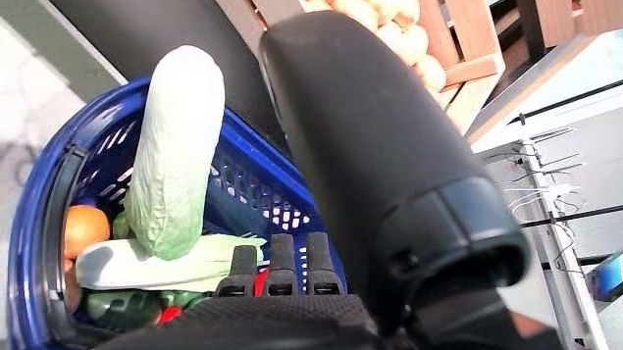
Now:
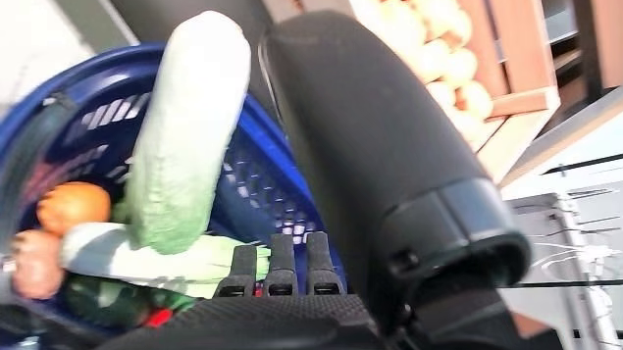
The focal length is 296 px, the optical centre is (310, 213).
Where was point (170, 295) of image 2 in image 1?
[178, 294]
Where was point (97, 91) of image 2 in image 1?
[98, 133]
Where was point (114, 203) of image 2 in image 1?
[112, 220]
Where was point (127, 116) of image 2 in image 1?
[117, 142]
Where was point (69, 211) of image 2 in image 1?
[75, 235]
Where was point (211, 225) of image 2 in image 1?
[205, 225]
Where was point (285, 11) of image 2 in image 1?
[246, 22]
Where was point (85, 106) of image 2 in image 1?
[90, 147]
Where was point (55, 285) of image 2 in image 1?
[76, 302]
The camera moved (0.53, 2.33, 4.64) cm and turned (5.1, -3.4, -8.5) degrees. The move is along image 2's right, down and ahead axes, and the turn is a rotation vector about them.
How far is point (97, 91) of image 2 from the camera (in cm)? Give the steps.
Same point in image 1: (98, 133)
Lens distortion: small
With the camera's turn undone = (98, 133) rotated by (-5.1, 3.4, 8.5) degrees = (139, 136)
Shift in y = 136 - 91 = 45 px
Pixels from centre = 136 - 213 = -77 px
Depth = (focal length × move down - pixels from centre × move ahead) / shift = (296 × 2.33 - (-77) × 4.64) / 45 = (689.68 - (-357.28)) / 45 = 1046.96 / 45 = 23.3 cm
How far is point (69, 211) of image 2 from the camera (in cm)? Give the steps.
Same point in image 1: (75, 235)
Lens distortion: small
With the camera's turn undone = (75, 235) rotated by (-5.1, 3.4, 8.5) degrees = (99, 228)
Shift in x = 99 - 69 = 30 px
Pixels from centre = 99 - 310 = -211 px
Depth = (focal length × move right - pixels from centre × move ahead) / shift = (296 × 0.53 - (-211) × 4.64) / 30 = (156.88 - (-979.04)) / 30 = 1135.92 / 30 = 37.9 cm
